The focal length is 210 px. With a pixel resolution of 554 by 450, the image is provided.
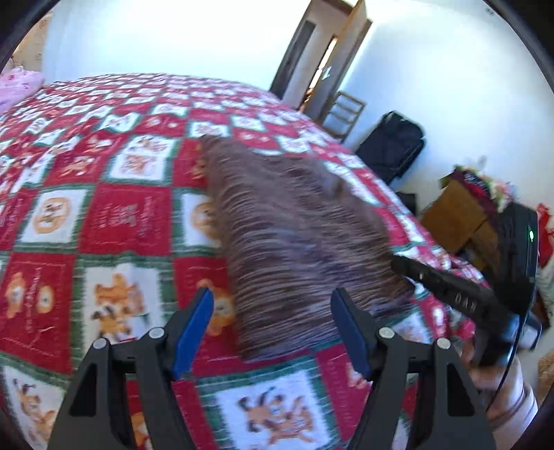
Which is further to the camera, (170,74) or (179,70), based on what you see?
(179,70)

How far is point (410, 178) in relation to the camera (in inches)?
62.16

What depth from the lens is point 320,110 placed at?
2.086 m

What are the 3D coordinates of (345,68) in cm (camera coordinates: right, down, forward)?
(93.6, -212.3, 193.6)

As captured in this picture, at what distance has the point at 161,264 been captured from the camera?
162mm

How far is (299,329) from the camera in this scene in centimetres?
14.0

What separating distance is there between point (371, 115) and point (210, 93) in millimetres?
1994

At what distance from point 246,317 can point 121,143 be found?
0.323 m

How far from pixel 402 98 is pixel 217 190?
2.316 metres

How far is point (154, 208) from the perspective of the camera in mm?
198

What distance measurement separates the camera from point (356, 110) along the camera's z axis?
180.0 cm

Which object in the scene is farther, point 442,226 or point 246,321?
point 442,226

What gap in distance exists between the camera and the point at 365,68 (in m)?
1.794

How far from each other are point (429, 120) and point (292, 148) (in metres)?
1.839

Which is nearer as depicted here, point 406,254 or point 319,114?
point 406,254

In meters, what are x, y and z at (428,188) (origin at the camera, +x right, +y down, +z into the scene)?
(1.366, -0.411, 1.433)

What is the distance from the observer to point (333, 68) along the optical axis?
1691 millimetres
